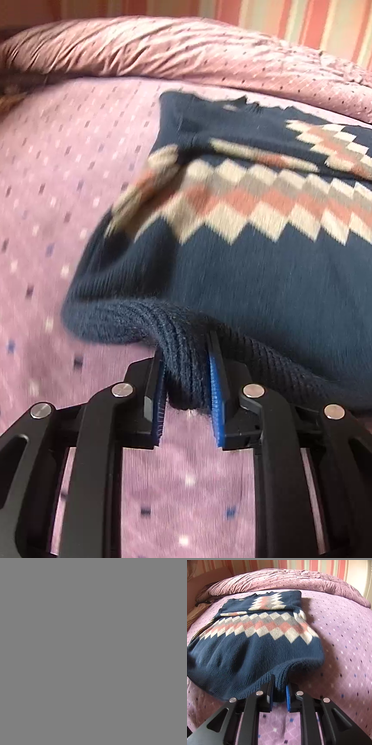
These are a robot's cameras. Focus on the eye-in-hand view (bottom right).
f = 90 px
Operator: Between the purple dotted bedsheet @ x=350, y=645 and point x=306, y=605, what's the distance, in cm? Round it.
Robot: About 27 centimetres, straight-line.
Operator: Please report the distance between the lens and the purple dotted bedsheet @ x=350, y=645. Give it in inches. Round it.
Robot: 9 inches, roughly.
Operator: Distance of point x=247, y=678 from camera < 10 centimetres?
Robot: Nope.
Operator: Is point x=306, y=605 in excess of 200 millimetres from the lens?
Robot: Yep.
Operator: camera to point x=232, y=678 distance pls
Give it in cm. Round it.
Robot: It's about 16 centimetres away.
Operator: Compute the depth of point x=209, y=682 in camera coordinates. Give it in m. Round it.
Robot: Point x=209, y=682 sits about 0.16 metres away.
